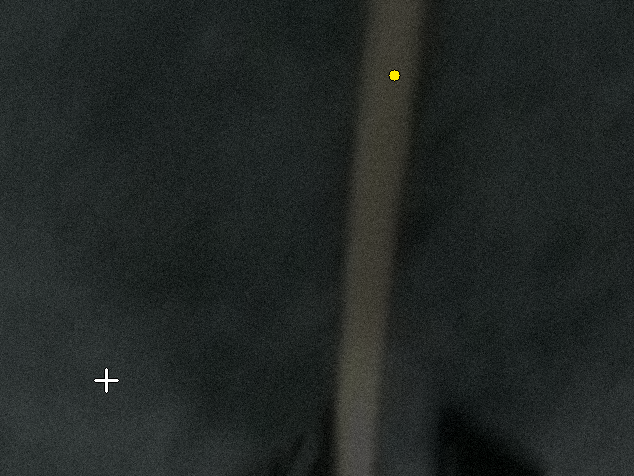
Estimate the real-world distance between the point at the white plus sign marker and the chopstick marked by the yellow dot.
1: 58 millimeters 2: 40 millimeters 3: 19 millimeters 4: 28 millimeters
1
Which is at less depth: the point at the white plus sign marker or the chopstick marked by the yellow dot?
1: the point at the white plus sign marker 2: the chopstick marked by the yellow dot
2
